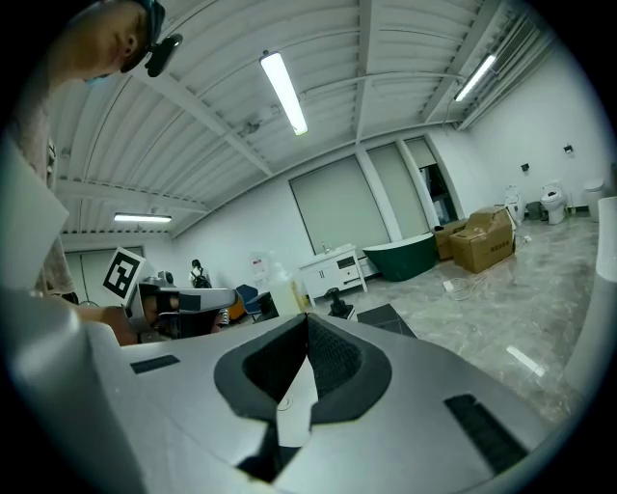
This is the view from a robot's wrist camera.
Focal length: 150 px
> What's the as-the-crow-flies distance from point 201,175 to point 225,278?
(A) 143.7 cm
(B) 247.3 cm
(B)
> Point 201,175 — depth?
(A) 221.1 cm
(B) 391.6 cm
(A)
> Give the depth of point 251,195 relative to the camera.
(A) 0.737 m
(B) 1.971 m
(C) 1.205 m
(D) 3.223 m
(D)
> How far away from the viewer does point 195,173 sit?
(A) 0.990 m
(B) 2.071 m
(B)
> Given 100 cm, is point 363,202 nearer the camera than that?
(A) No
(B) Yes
(A)
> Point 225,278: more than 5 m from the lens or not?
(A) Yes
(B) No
(B)
